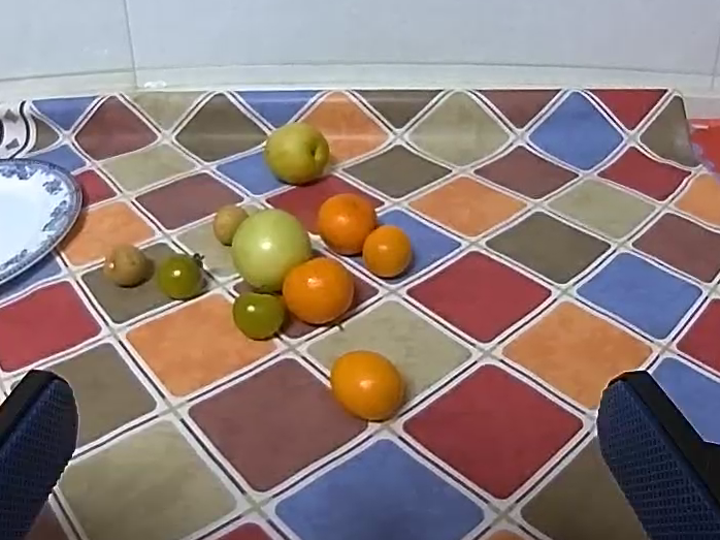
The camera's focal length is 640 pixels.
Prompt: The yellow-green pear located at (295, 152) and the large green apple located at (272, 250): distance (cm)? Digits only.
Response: 13.3

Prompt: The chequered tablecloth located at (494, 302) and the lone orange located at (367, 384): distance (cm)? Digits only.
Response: 11.7

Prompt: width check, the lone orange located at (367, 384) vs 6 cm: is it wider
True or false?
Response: False

